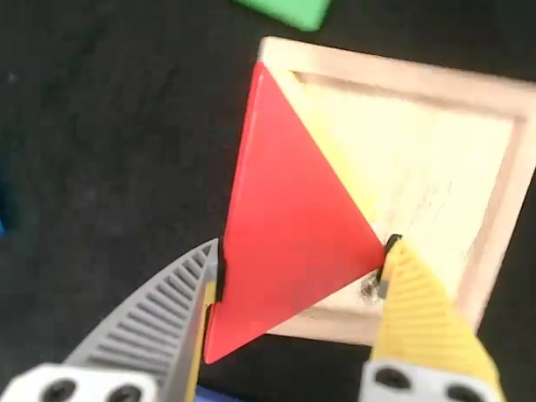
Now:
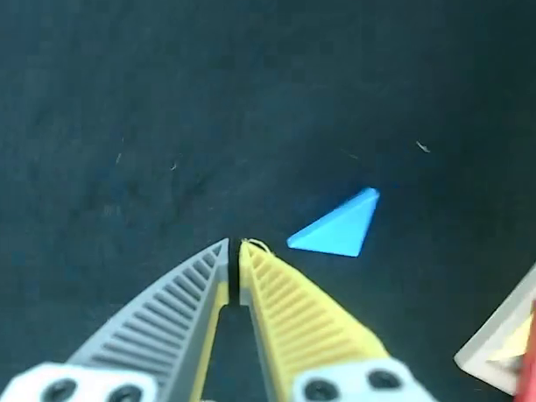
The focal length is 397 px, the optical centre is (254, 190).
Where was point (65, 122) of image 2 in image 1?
out of view
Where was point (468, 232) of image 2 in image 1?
[133, 173]
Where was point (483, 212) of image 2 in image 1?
[135, 143]
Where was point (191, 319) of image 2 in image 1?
on the gripper
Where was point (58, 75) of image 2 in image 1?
out of view
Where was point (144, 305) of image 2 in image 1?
on the gripper
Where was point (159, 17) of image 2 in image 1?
out of view
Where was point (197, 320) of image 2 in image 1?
on the gripper
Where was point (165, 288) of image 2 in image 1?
on the gripper
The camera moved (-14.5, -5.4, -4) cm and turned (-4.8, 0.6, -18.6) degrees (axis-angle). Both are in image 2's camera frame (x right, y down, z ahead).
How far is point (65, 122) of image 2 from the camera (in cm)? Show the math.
Same point in image 1: out of view, so can't triangulate
Estimated depth ≈ 17.2 cm
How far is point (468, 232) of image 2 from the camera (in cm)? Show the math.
Same point in image 1: (133, 173)
Lens distortion: small
Without the rotation = (133, 173) rotated by (4.8, -0.6, 18.6) degrees = (144, 101)
Parallax in x = 144 - 468 = -324 px
Pixels from centre = 144 - 254 = -110 px
Depth = (focal length × move right - pixels from centre × move ahead) / parallax = (397 × (-14.5) - (-110) × (-4)) / (-324) = (-5756.5 - 440) / (-324) = -6196.5 / (-324) = 19.1 cm
